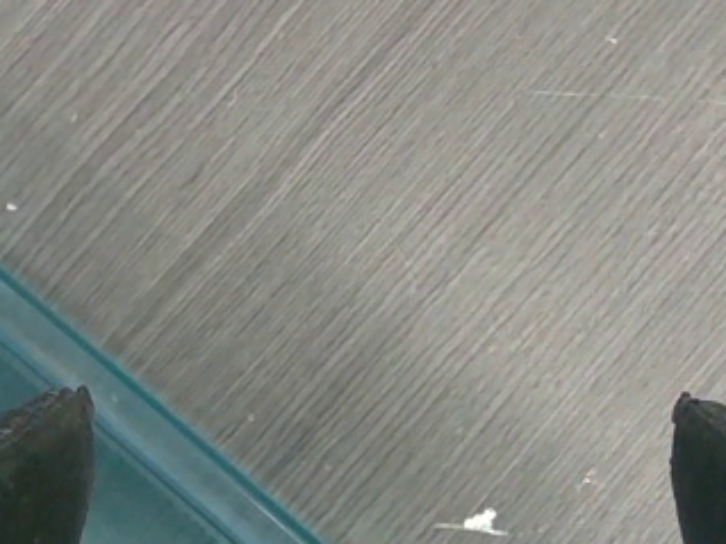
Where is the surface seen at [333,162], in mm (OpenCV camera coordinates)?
(-10, -36, 330)

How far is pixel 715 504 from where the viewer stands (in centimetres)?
12.6

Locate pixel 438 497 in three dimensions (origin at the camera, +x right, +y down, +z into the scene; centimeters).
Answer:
(2.5, 7.4, 31.9)

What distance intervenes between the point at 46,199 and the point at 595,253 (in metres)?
0.184

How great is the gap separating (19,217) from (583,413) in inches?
7.82

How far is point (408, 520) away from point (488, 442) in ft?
0.119

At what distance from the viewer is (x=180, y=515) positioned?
322mm

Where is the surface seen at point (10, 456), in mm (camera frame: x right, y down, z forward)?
(-42, 22, 119)

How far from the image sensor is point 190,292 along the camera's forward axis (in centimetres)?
32.8

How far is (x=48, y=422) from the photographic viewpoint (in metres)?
0.132

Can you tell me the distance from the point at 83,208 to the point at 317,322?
0.088m

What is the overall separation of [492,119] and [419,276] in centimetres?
5.8

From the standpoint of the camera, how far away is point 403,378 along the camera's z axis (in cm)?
32.3

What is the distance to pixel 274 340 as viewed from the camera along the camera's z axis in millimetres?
326

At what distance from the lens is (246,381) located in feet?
1.066

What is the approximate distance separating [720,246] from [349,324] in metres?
0.125

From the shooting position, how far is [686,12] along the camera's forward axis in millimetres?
329

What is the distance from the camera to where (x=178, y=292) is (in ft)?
1.078
